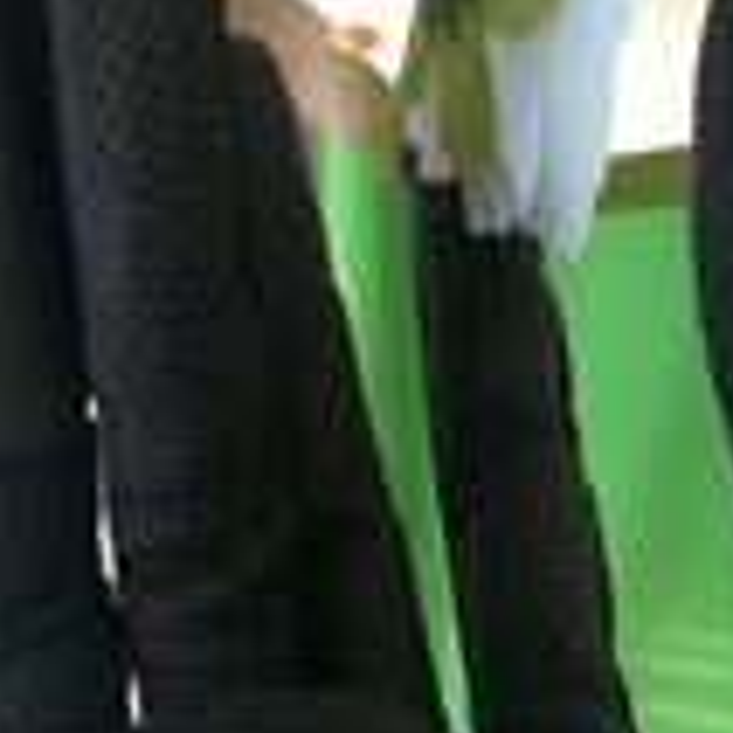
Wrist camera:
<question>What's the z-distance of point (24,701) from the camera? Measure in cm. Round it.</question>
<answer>8cm</answer>
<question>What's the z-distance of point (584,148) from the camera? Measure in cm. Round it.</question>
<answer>12cm</answer>
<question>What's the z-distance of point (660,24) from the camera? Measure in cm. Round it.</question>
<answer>18cm</answer>
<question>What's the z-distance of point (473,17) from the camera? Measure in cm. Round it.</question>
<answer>12cm</answer>
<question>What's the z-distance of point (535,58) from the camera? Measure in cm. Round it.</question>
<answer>12cm</answer>
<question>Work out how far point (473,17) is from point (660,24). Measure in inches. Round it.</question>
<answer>3in</answer>
